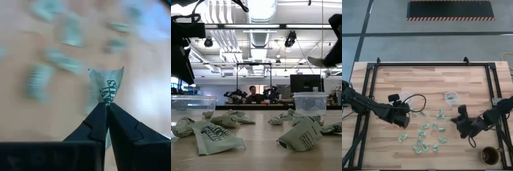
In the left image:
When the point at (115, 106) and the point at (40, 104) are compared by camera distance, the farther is the point at (40, 104).
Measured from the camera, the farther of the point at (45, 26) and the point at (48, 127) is the point at (45, 26).
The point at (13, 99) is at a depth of 17.4 centimeters.
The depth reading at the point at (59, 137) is 18.3 centimeters.
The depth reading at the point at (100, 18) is 31.0 centimeters.
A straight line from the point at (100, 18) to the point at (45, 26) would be 12.6 centimeters long.
